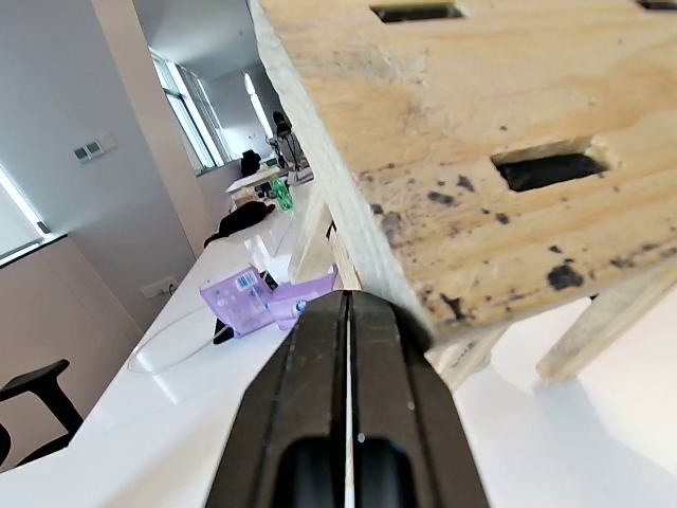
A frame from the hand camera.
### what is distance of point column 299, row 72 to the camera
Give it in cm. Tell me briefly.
About 9 cm.

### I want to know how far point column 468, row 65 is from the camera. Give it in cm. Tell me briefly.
10 cm or so.

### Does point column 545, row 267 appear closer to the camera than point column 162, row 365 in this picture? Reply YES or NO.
YES

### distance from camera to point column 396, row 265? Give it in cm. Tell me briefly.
7 cm, roughly.

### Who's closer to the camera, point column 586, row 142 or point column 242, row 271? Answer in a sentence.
I'd say point column 586, row 142.

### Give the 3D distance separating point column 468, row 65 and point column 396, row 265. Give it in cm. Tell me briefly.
Roughly 7 cm in a straight line.

